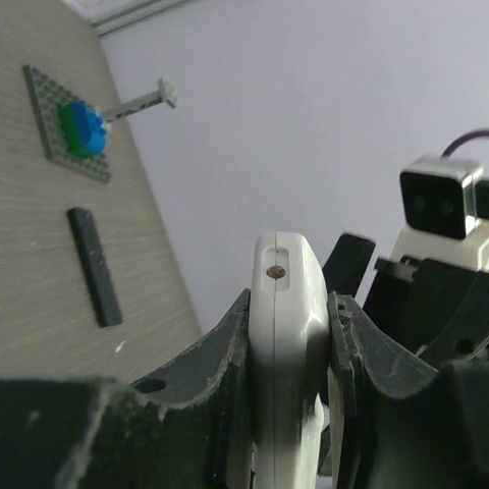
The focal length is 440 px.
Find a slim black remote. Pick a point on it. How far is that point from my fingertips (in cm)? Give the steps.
Where the fingertips would meet: pixel (298, 300), depth ≈ 14.9 cm
Slim black remote: pixel (102, 290), depth ≈ 52.7 cm
Ahead = object depth - fingertip depth = 52.7 - 14.9 = 37.8 cm
Right of the fingertips ≈ -24.4 cm
Down from the fingertips ≈ 3.6 cm
Total distance = √(ahead² + right² + down²) = √(37.8² + (-24.4)² + 3.6²) = 45.1 cm
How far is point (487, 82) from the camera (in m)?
0.821
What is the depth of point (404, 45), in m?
0.826
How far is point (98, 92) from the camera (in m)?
0.736
